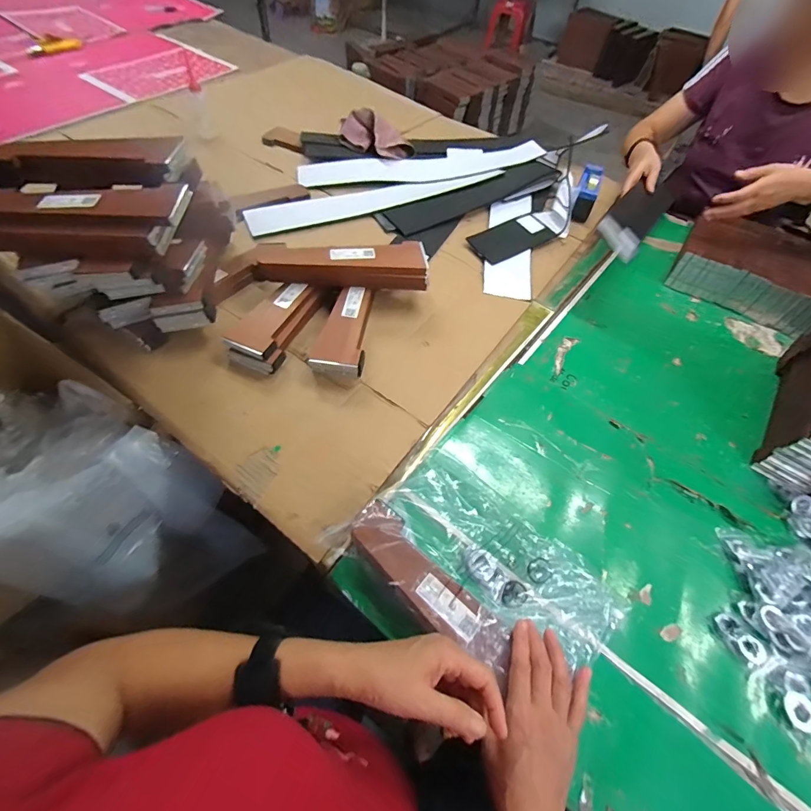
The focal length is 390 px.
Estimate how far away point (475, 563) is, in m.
0.473
